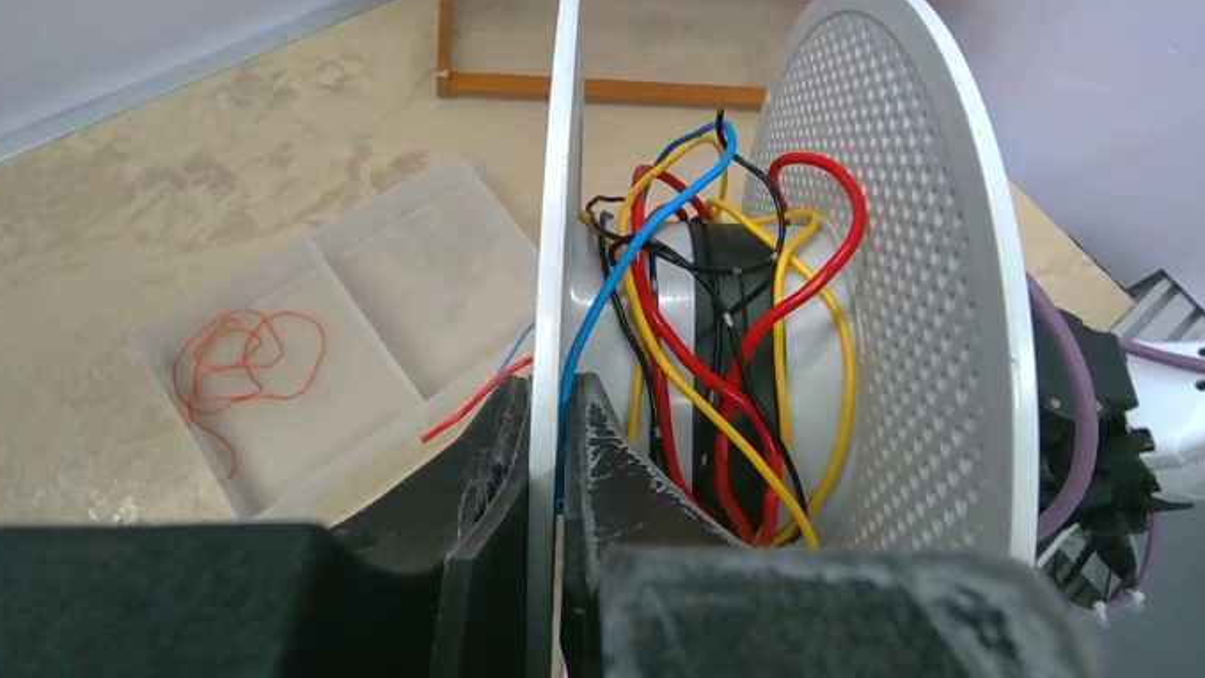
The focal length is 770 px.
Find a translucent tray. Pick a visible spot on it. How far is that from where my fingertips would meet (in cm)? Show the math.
Where the fingertips would meet: at (557, 388), depth ≈ 14.8 cm
Translucent tray: at (400, 286), depth ≈ 65.4 cm
Forward = object depth - fingertip depth = 65.4 - 14.8 = 50.6 cm
Right of the fingertips ≈ -16.1 cm
Down from the fingertips ≈ -0.2 cm
Total distance = sqrt(forward^2 + right^2 + down^2) = sqrt(50.6^2 + (-16.1)^2 + (-0.2)^2) = 53.1 cm
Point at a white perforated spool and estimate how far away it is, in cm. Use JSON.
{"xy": [875, 102], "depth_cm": 14.9}
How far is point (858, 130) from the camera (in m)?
0.155
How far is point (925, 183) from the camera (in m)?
0.128
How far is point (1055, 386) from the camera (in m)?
0.345
